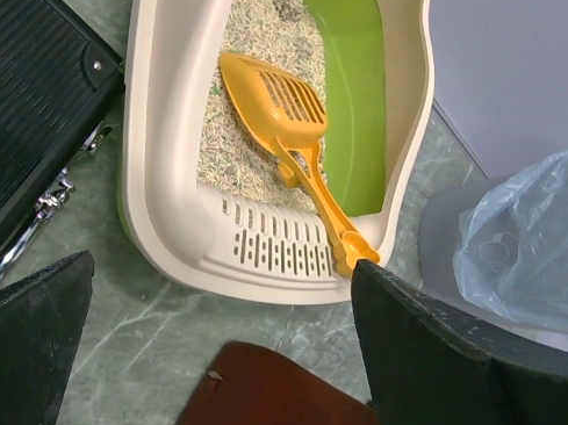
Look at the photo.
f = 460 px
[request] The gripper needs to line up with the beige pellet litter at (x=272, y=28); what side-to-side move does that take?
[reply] It's 36 mm right.
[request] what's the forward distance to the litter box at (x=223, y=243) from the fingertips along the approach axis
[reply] Approx. 99 mm.
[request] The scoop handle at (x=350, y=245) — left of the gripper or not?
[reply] no
